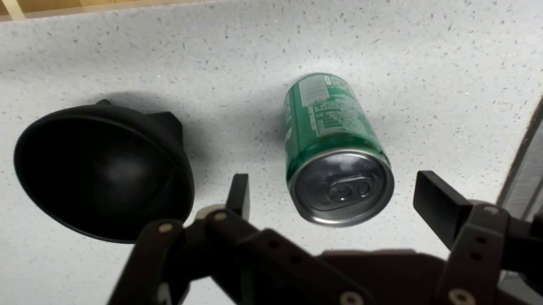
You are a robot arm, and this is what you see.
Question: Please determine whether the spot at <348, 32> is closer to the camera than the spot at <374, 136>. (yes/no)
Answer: no

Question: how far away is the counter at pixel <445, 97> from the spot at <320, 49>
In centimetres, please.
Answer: 10.6

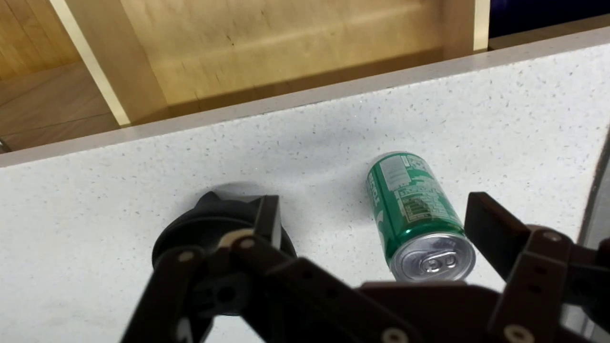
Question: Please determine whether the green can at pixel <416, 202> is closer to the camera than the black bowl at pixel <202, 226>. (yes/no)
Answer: yes

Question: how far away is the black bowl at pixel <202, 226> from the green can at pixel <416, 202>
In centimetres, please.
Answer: 16.2

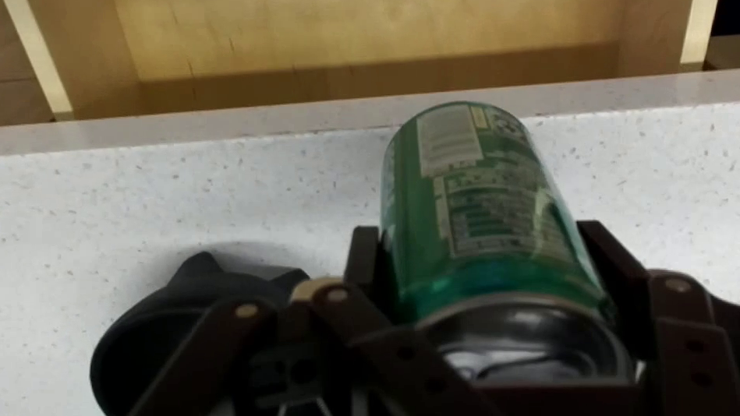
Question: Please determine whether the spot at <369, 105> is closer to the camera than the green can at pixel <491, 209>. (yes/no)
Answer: no

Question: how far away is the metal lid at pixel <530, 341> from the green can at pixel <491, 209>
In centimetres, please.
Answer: 3.4

